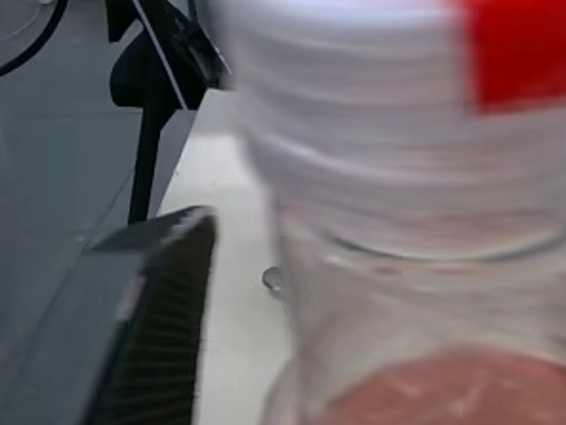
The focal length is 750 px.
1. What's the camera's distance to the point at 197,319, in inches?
About 4 inches.
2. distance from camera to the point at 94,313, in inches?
About 3 inches.
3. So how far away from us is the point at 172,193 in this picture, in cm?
About 37 centimeters.
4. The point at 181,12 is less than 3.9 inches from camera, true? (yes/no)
No.
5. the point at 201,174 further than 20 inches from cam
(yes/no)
No.
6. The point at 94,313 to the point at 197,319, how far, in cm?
About 2 centimeters.
